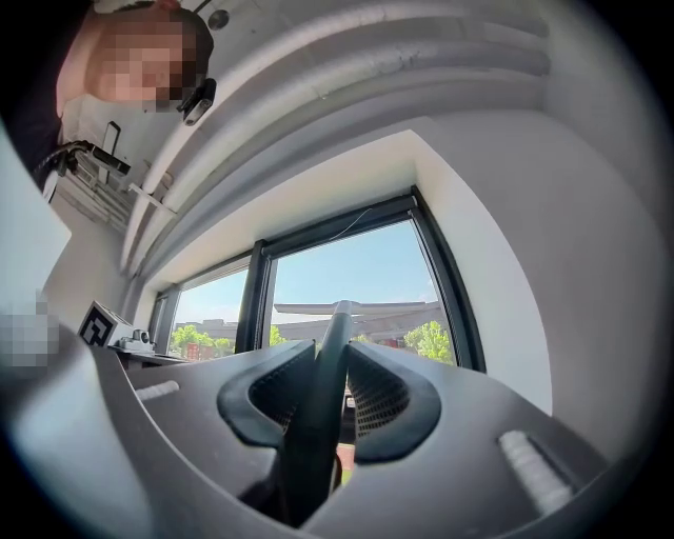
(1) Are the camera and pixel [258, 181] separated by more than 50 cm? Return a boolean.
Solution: true
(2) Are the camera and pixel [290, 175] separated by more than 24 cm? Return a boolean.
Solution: true
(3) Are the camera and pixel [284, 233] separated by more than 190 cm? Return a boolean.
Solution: false
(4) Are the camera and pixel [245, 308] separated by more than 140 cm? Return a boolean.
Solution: false
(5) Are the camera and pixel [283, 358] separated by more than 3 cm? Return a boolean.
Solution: true
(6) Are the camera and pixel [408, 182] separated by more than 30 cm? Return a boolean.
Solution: true
